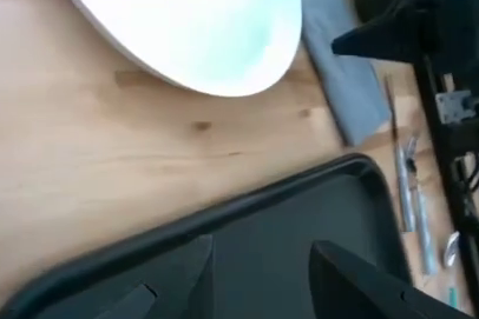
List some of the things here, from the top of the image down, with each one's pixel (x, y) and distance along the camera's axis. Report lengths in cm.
1. silver metal utensil: [400, 157], 54.8 cm
2. silver metal utensil: [450, 256], 60.1 cm
3. silver metal utensil: [431, 267], 55.5 cm

